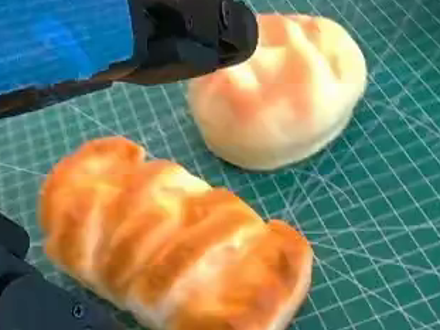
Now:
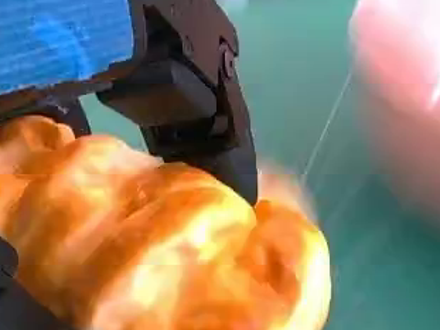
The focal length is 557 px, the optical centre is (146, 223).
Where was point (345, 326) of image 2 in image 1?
out of view
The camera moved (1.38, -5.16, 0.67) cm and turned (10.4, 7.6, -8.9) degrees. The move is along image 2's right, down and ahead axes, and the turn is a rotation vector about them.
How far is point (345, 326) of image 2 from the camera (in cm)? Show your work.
Same point in image 1: out of view, so can't triangulate
Estimated depth ~ 27.8 cm
